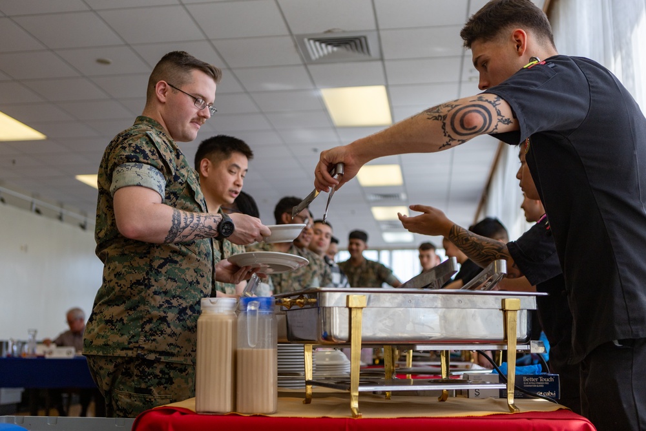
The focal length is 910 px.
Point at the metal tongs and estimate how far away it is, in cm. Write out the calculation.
Pixel: (316, 192)
Endpoints: (292, 218), (342, 163)
Apparent size = sqrt((342 - 292)^2 + (218 - 163)^2) = 74 px
Actual size: about 18.1 cm
Depth = focal length * actual size / apparent size = 910 * 18.1 / 74 = 222.6 cm
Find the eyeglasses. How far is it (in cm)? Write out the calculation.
Pixel: (197, 101)
Endpoints: (166, 82), (216, 112)
Apparent size = sqrt((216 - 166)^2 + (112 - 82)^2) = 58 px
Actual size: about 18.8 cm
Depth = focal length * actual size / apparent size = 910 * 18.8 / 58 = 295.0 cm
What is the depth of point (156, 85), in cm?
290.4
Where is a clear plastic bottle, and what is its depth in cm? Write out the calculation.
Pixel: (216, 356)
Endpoints: (213, 411), (218, 298)
Apparent size = sqrt((218 - 213)^2 + (411 - 298)^2) = 113 px
Actual size: about 25.9 cm
Depth = focal length * actual size / apparent size = 910 * 25.9 / 113 = 208.6 cm
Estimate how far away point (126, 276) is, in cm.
256.4
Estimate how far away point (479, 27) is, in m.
2.323
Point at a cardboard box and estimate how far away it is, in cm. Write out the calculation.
Pixel: (520, 382)
Endpoints: (464, 377), (560, 386)
Apparent size = sqrt((560 - 464)^2 + (386 - 377)^2) = 96 px
Actual size: about 24.5 cm
Depth = focal length * actual size / apparent size = 910 * 24.5 / 96 = 232.2 cm
